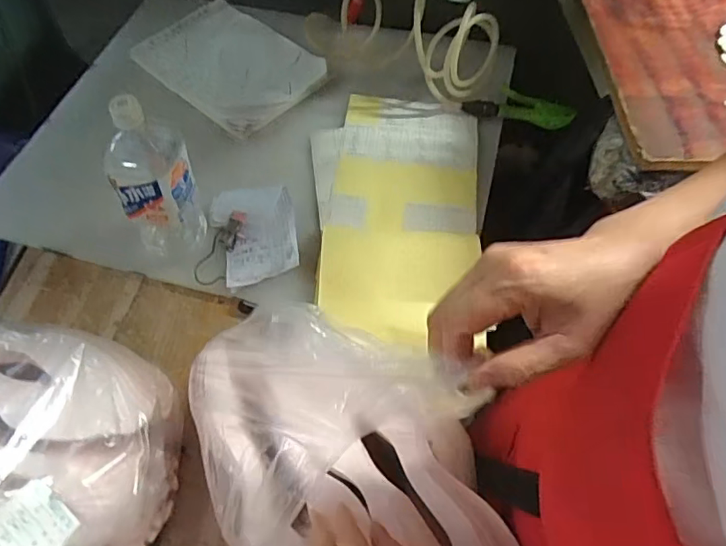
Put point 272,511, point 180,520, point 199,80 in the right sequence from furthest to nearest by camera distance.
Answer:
point 199,80 → point 180,520 → point 272,511

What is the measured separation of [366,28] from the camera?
2.953 ft

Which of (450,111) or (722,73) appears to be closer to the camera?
(722,73)

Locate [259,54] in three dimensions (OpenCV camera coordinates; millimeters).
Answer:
(-169, -353, 862)

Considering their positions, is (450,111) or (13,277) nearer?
(13,277)

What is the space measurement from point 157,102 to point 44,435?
56.9 cm

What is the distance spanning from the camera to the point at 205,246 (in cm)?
67.0

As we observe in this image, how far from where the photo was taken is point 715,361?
0.218 metres

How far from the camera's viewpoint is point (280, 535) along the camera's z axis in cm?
39.4

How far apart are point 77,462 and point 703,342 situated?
477 millimetres

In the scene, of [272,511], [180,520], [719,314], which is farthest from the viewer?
[180,520]

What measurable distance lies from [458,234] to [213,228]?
31.6cm

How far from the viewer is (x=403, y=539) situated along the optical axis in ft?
1.369

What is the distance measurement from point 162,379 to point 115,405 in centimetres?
6.7

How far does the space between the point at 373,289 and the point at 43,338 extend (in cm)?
35.6

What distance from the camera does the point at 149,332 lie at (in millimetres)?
629

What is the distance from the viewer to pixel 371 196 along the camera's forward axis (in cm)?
71.8

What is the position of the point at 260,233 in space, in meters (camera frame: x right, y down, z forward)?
(-0.134, -0.050, 0.676)

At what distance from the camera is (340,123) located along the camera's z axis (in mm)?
820

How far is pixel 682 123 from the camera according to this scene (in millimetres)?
547

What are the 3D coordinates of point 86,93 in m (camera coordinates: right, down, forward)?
(-0.387, -0.250, 0.721)

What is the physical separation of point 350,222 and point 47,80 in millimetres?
1157

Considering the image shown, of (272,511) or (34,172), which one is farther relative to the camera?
(34,172)
